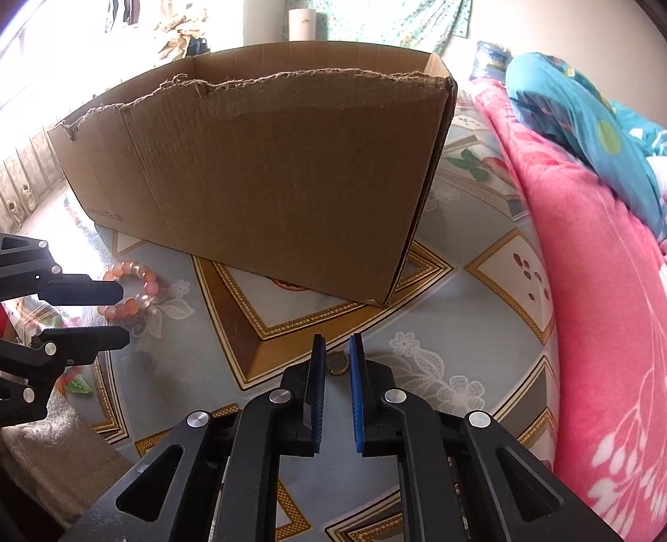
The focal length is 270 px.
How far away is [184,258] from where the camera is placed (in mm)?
159

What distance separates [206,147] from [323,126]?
0.162 feet

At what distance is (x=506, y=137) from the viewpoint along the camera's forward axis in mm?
321

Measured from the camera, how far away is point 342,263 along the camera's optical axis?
12.0cm

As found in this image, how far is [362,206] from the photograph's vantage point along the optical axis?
0.092m

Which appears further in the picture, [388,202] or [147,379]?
[147,379]

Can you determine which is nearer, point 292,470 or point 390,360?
point 292,470

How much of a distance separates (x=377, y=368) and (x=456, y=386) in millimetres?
41

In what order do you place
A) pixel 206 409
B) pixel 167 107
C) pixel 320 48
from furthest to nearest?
1. pixel 320 48
2. pixel 206 409
3. pixel 167 107

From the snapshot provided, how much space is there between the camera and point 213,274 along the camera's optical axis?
5.97 inches

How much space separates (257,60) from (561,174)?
36.3 cm

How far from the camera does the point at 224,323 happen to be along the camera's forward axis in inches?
5.20

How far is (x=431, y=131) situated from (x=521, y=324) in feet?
0.357

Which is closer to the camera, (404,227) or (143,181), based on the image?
(404,227)

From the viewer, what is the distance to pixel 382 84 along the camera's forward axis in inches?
2.28

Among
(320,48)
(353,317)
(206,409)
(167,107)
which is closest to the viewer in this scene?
(167,107)

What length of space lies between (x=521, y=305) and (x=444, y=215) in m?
0.085

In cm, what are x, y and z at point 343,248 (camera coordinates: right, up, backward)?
(0.4, 0.9, -11.2)

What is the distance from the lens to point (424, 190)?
8.0cm

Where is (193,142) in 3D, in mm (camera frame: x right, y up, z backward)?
(-55, 51, -88)

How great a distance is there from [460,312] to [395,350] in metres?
0.041

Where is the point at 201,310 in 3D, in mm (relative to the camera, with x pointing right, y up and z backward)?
(-74, -21, -136)

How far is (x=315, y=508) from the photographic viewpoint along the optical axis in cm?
7.7
